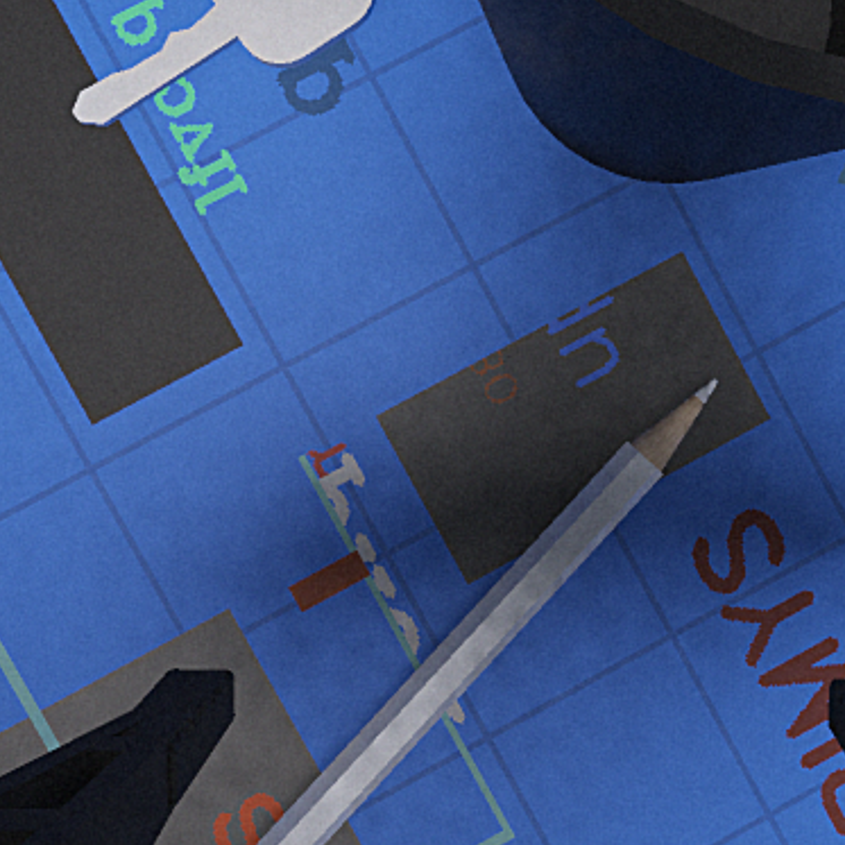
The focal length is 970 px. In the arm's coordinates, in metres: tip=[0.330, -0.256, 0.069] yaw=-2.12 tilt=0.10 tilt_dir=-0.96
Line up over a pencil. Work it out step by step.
Pencil: at (454, 664)
Where the gripper would land: (525, 621)
Offset right in the image: about -0.012 m
Offset up in the image: about -0.006 m
Image right, in the arm's axes = (cos(yaw), sin(yaw)) = (cos(-2.12), sin(-2.12)) = (-0.522, -0.853)
Image up, in the arm's axes = (-sin(yaw), cos(yaw)) = (0.853, -0.522)
Move = offset right * image right + offset up * image up = -0.012 * (-0.522, -0.853) + (-0.006) * (0.853, -0.522) = (0.001, 0.013) m
Target = tip + move = (0.330, -0.256) + (0.001, 0.013) = (0.331, -0.243) m
Distance to move = sqrt(0.001^2 + 0.013^2) = 0.013 m
Lined up to begin with (within 0.02 m)? 0.013 < 0.02, so yes
